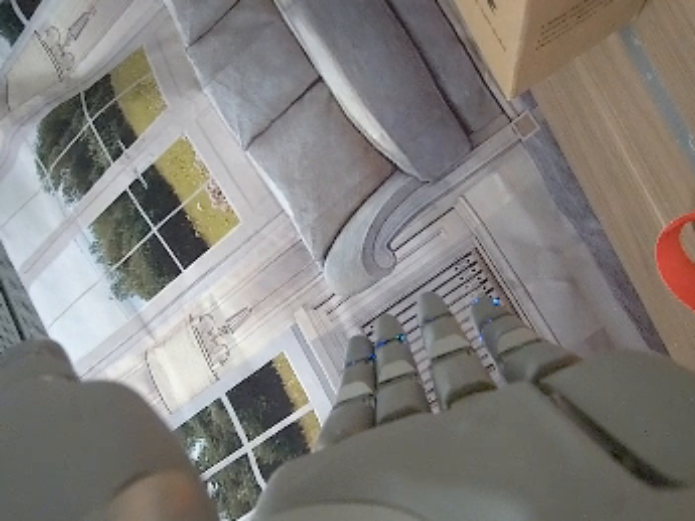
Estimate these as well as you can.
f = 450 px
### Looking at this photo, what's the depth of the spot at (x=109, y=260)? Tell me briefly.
The depth is 74.0 cm.

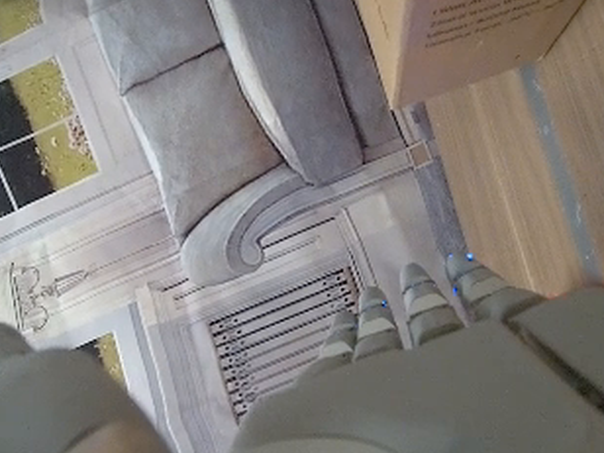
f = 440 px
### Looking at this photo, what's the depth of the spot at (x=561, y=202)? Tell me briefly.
The depth is 26.4 cm.

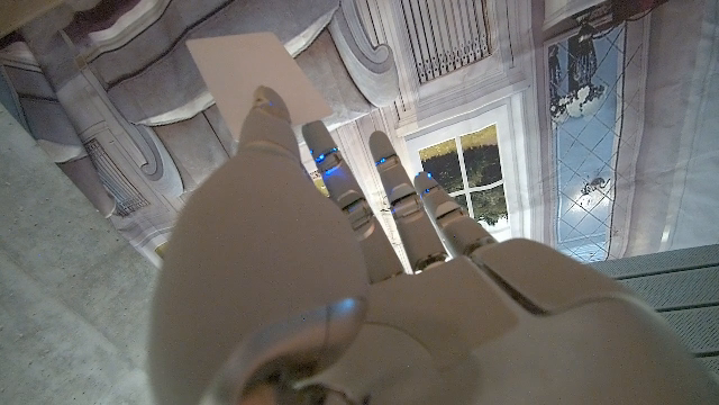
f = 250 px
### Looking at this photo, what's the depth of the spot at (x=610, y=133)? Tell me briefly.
The depth is 52.1 cm.

